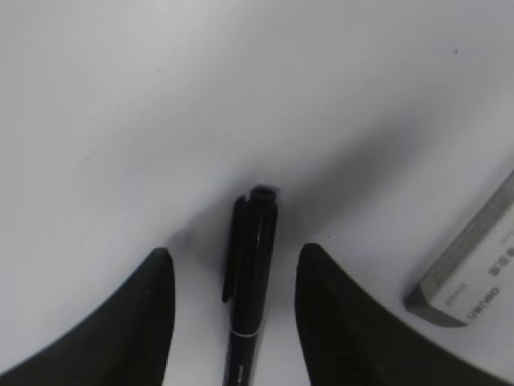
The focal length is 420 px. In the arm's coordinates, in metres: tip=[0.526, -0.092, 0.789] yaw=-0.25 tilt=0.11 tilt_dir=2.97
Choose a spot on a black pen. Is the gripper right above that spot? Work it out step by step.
Black pen: at (250, 284)
Spot straight below the gripper: (237, 267)
Offset right in the image ≈ 0.004 m
Offset up in the image ≈ -0.006 m
Image right, in the arm's axes = (cos(yaw), sin(yaw)) = (cos(-0.25), sin(-0.25)) = (0.969, -0.247)
Image up, in the arm's axes = (-sin(yaw), cos(yaw)) = (0.247, 0.969)
Move = offset right × image right + offset up × image up = 0.004 × (0.969, -0.247) + (-0.006) × (0.247, 0.969) = (0.002, -0.007) m
Goal = tip + move = (0.526, -0.092) + (0.002, -0.007) = (0.528, -0.099) m
Length of the move = √(0.002² + (-0.007)²) = 0.007 m
Lined up (within 0.02 m)? 0.007 < 0.02, so yes
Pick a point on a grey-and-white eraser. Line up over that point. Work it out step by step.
Grey-and-white eraser: at (472, 268)
Spot straight below the gripper: (237, 267)
Offset right in the image ≈ 0.065 m
Offset up in the image ≈ 0.005 m
Image right, in the arm's axes = (cos(yaw), sin(yaw)) = (cos(-0.25), sin(-0.25)) = (0.969, -0.247)
Image up, in the arm's axes = (-sin(yaw), cos(yaw)) = (0.247, 0.969)
Move = offset right × image right + offset up × image up = 0.065 × (0.969, -0.247) + 0.005 × (0.247, 0.969) = (0.064, -0.011) m
Goal = tip + move = (0.526, -0.092) + (0.064, -0.011) = (0.590, -0.103) m
Length of the move = √(0.064² + (-0.011)²) = 0.065 m
Lined up already (within 0.02 m)? 0.065 ≥ 0.02, so no
